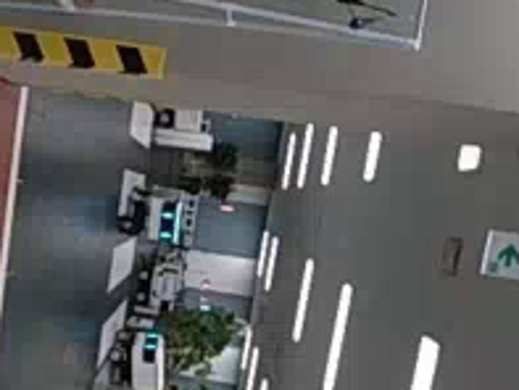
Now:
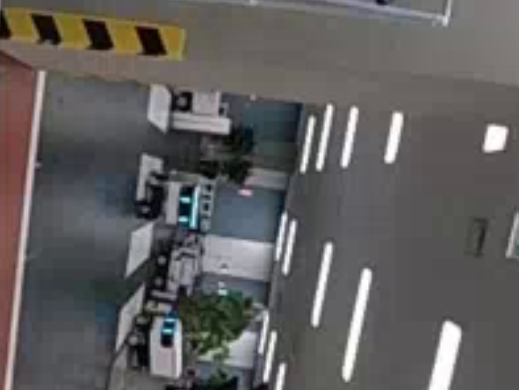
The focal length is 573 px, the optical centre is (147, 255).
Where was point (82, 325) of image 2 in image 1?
[64, 341]
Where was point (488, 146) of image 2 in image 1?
[462, 165]
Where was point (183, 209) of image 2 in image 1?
[165, 225]
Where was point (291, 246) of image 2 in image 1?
[272, 262]
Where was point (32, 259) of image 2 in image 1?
[13, 276]
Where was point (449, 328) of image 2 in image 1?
[426, 343]
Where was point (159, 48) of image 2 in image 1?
[139, 67]
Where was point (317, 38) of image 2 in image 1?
[294, 59]
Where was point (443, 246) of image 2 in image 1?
[421, 263]
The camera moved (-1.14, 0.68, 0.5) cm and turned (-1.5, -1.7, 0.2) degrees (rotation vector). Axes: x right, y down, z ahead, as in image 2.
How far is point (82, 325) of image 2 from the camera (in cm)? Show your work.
Same point in image 1: (64, 341)
Lens distortion: small
With the camera's turn undone = (64, 341) rotated by (1.5, 1.7, -0.2) degrees = (82, 326)
Disparity in y = 326 - 325 = 1 px, too small to triangulate
Estimated depth ≈ 495.5 cm
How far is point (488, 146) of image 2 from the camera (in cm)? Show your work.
Same point in image 1: (462, 165)
Lens distortion: small
With the camera's turn undone = (462, 165) rotated by (1.5, 1.7, -0.2) degrees = (486, 147)
Disparity in x = 486 - 488 = -2 px, too small to triangulate
Estimated depth ≈ 375.2 cm
